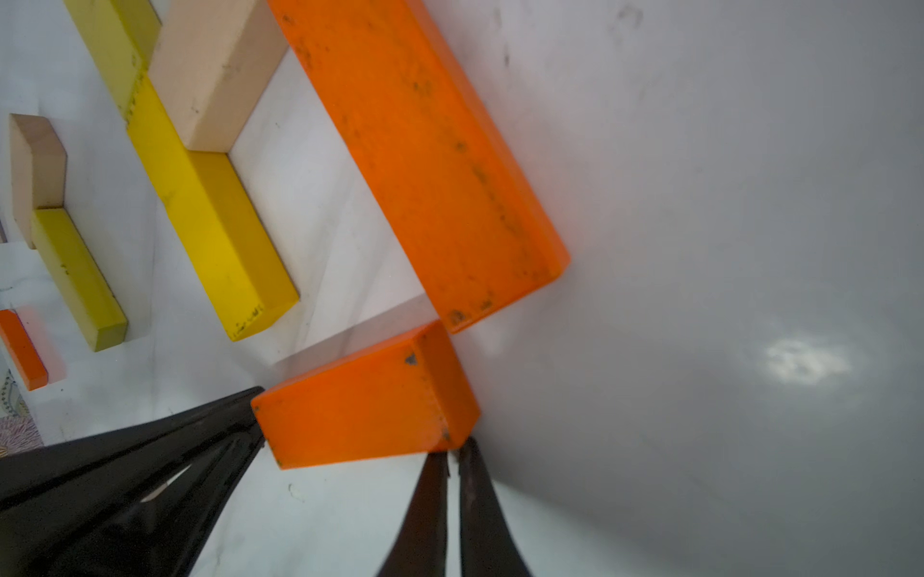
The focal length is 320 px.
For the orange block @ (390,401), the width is 2.9 cm.
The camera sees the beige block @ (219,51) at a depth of 9.0 cm.
